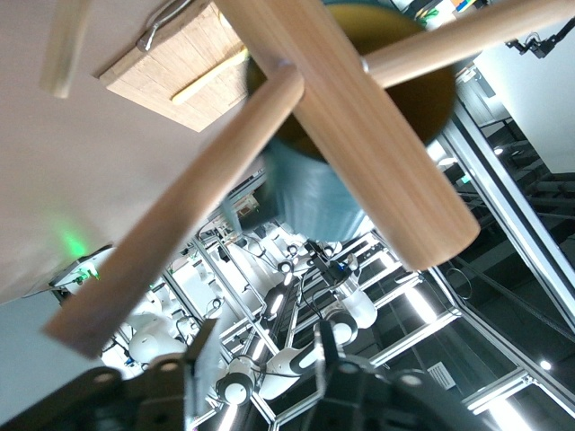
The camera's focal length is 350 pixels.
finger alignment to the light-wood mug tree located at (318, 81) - Right by 0.018 m; up by 0.105 m.
